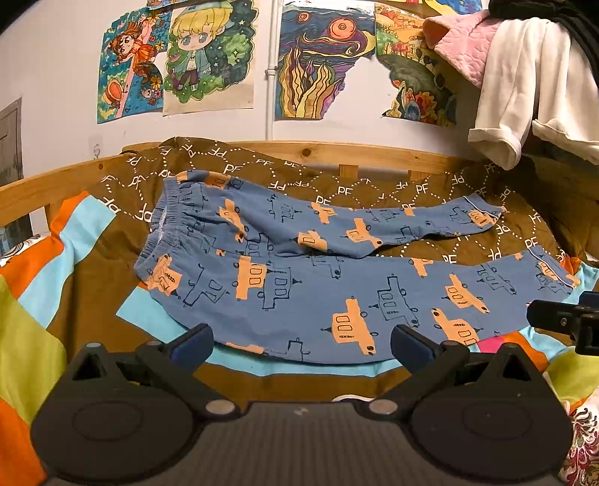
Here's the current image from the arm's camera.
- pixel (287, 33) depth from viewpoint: 553 millimetres
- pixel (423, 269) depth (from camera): 388 millimetres
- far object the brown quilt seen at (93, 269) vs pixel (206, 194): pixel (206, 194)
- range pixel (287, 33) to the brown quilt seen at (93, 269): 710 millimetres
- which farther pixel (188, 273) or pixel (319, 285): pixel (319, 285)
